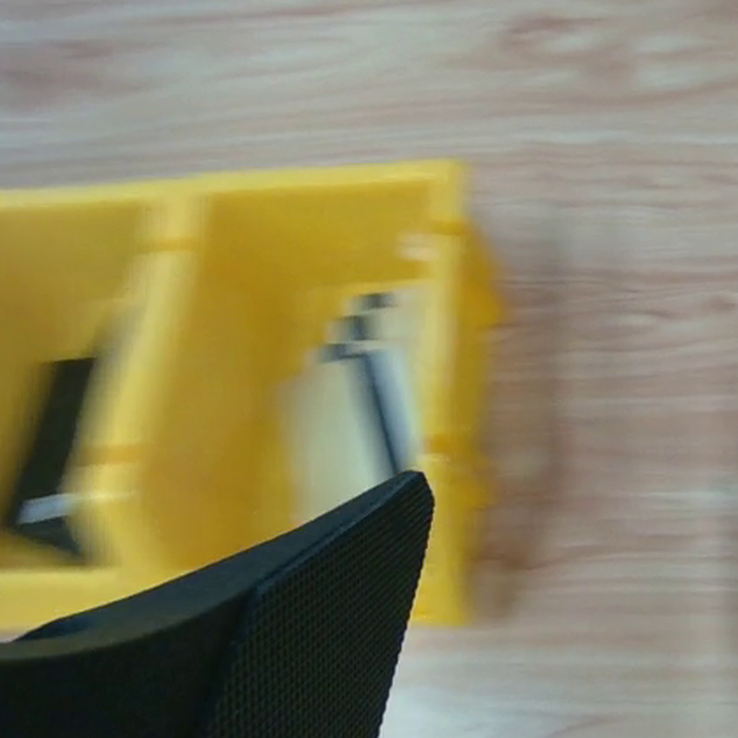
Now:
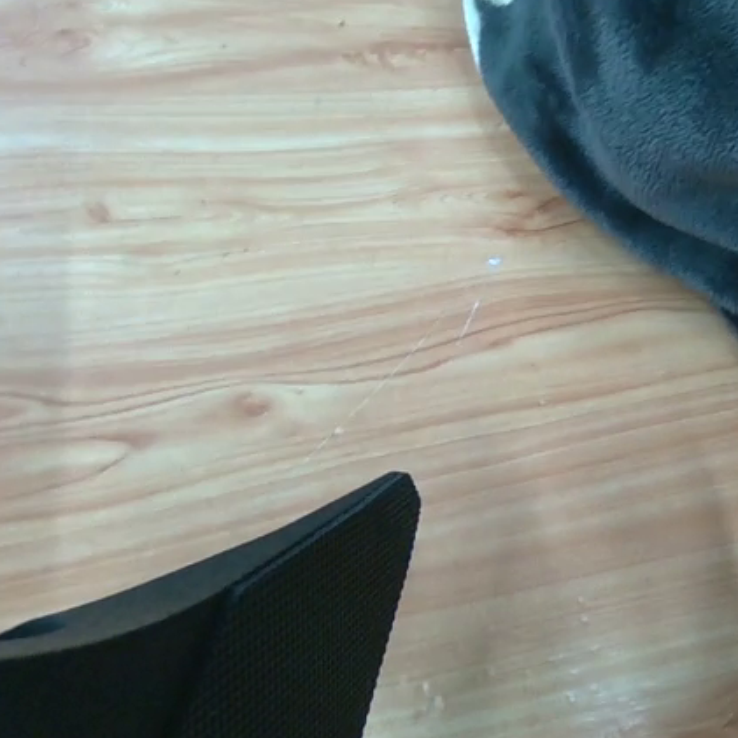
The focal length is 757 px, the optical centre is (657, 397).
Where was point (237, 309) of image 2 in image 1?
[717, 245]
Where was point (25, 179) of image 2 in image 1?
[603, 158]
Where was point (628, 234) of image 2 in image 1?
out of view
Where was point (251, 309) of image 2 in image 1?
[725, 246]
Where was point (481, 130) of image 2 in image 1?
out of view
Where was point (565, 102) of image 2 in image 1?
out of view
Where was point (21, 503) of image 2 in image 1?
[611, 342]
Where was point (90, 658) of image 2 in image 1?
on the gripper
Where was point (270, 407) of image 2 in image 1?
out of view
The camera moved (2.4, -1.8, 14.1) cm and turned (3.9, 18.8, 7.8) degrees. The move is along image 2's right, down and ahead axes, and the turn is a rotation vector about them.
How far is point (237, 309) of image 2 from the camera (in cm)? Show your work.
Match in image 1: (717, 245)
Lens distortion: small
Without the rotation = (717, 245) rotated by (-3.9, -18.8, -7.8) degrees = (447, 305)
Disparity in x = 447 − 237 = 210 px
Pixels from centre = 447 − 657 = -210 px
Depth = (focal length × move right − pixels from centre × move ahead) ÷ disparity = (757 × 2.4 − (-210) × 14.1) ÷ 210 = (1816.8 − (-2961)) ÷ 210 = 4777.8 ÷ 210 = 22.8 cm
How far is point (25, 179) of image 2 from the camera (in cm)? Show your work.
Match in image 1: (603, 158)
Lens distortion: too large to triangulate
Depth by eye ≈ 22.9 cm
